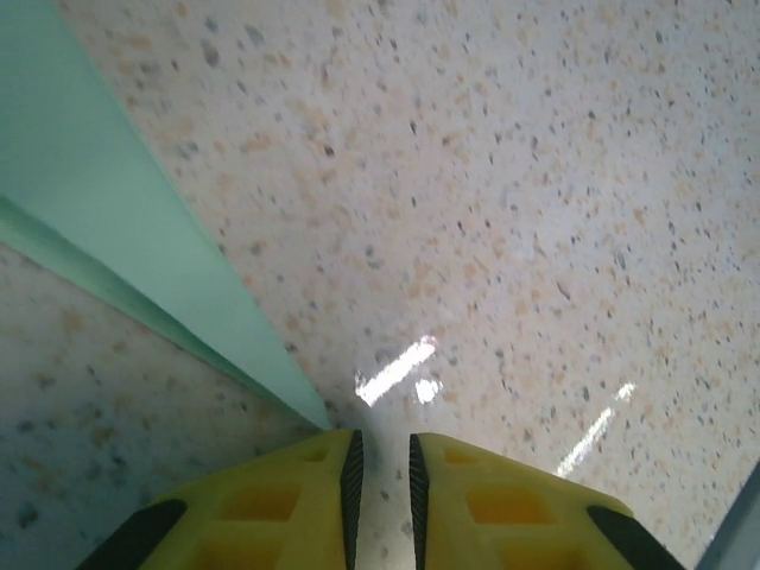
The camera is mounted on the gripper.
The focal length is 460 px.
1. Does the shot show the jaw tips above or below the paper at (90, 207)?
In the shot, the jaw tips are below the paper at (90, 207).
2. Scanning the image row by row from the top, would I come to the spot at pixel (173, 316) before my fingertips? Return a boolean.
True.
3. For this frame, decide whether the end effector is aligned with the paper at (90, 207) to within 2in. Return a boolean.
false
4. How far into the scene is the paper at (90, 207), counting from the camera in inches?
The camera is 2.8in from the paper at (90, 207).
